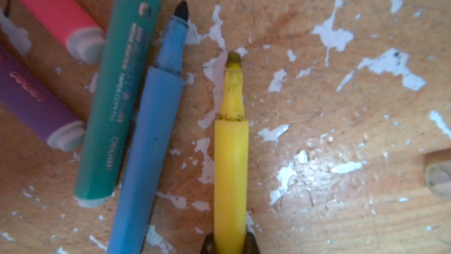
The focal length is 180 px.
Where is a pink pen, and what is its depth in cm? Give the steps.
Location: (49, 3)
Opposite edges: (46, 28), (74, 0)
Size in the image = sqrt((74 - 46)**2 + (28 - 0)**2) = 40 px
True size ~ 1.5 cm
Depth = focal length * true size / size in the image = 180 * 1.5 / 40 = 6.8 cm
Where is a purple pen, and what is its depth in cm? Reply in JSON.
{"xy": [19, 82], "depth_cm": 7.4}
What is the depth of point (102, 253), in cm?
10.1
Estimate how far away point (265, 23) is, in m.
0.079
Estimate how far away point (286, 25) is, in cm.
7.9
